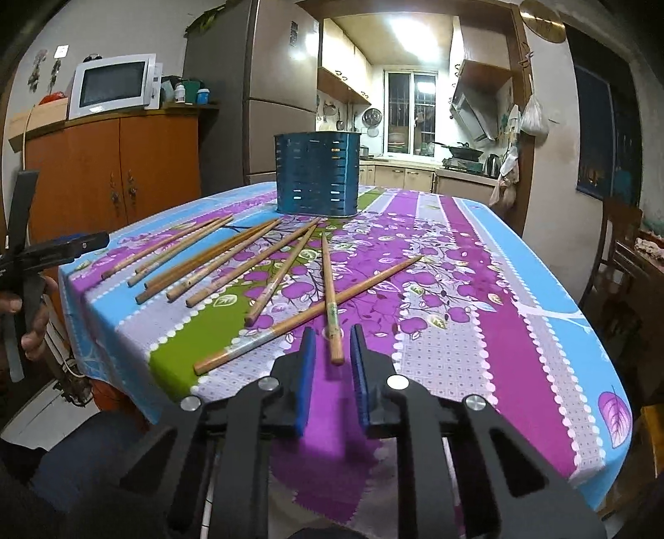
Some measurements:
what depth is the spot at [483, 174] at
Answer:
65.7 inches
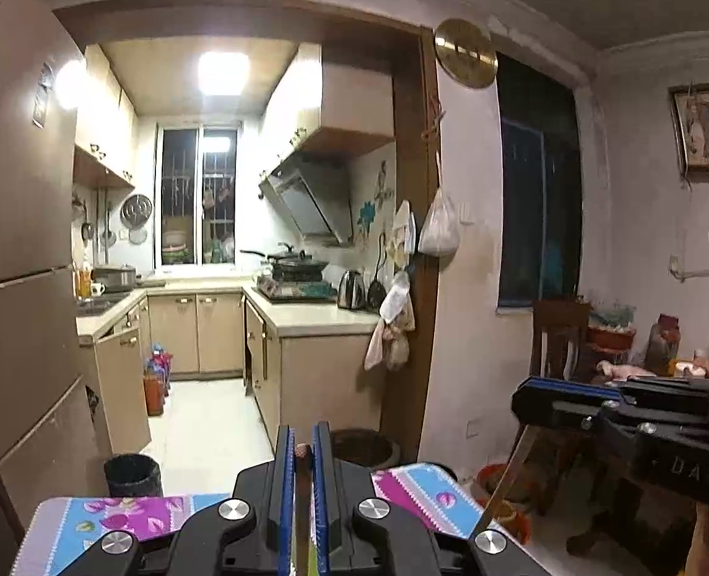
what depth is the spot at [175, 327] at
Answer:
109.3 inches
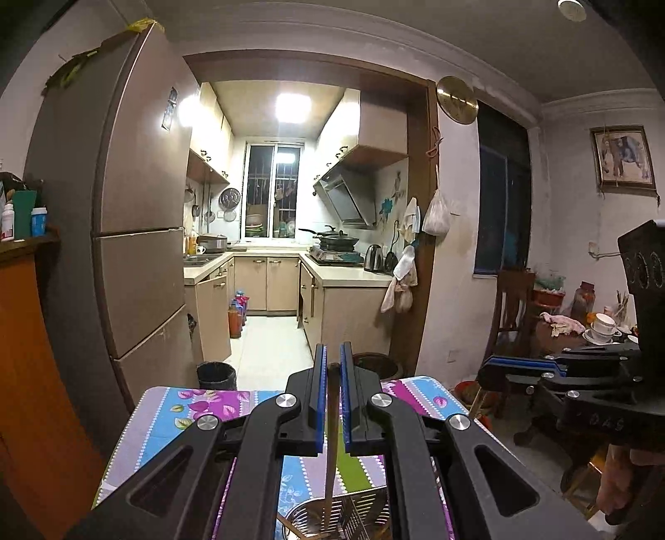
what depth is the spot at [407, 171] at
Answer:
63.2 inches
